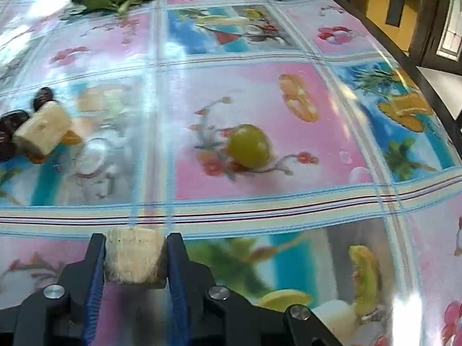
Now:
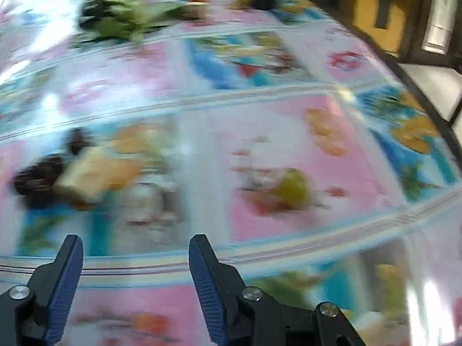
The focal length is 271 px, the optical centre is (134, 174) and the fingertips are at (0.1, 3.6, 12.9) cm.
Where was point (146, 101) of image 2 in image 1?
[117, 64]
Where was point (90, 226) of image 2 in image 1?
[40, 177]
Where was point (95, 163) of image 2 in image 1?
[47, 116]
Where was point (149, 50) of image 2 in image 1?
[131, 20]
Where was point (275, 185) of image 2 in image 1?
[229, 143]
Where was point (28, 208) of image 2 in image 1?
out of view
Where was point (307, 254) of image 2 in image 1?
[259, 221]
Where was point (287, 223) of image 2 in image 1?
[239, 185]
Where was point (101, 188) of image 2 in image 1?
[51, 139]
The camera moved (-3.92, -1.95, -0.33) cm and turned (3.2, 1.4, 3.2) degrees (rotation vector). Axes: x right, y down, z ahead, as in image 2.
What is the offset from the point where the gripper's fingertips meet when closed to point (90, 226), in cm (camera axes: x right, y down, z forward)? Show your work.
Same point in image 1: (40, 177)
Lens distortion: small
Corrected for the turn = (40, 177) rotated by (-3.2, -1.4, -3.2) degrees = (33, 198)
Disparity in x = 33 - 90 = -57 px
Pixels from centre = 33 - 134 = -101 px
Depth = (focal length · move right - pixels from centre · move ahead) / disparity = (271 · (-3.92) - (-101) · (-0.33)) / (-57) = (-1062.32 - 33.33) / (-57) = -1095.65 / (-57) = 19.2 cm
Right of the camera ≈ -3.2 cm
Down from the camera ≈ 3.8 cm
From the fingertips = (right, down, depth) - fingertips = (-3.2, 3.8, 19.2) - (0.1, 3.6, 12.9) = (-3.3, 0.2, 6.3) cm
Between the fingers? no
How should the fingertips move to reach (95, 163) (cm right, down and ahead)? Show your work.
Same point in image 1: (47, 116)
Lens distortion: small
Corrected for the turn = (47, 116) rotated by (-3.2, -1.4, -3.2) degrees = (38, 136)
Disparity in x = 38 - 95 = -57 px
Pixels from centre = 38 - 134 = -96 px
Depth = (focal length · move right - pixels from centre · move ahead) / disparity = (271 · (-3.92) - (-96) · (-0.33)) / (-57) = (-1062.32 - 31.68) / (-57) = -1094 / (-57) = 19.2 cm
Right of the camera = (x - centre x) · depth / focal length = (95 - 134) · 19.2 / 271 = -2.8 cm
Down from the camera = (y - centre y) · depth / focal length = (163 - 174) · 19.2 / 271 = -0.8 cm
From the fingertips = (right, down, depth) - fingertips = (-2.8, -0.8, 19.2) - (0.1, 3.6, 12.9) = (-2.9, -4.4, 6.3) cm
Between the fingers? no
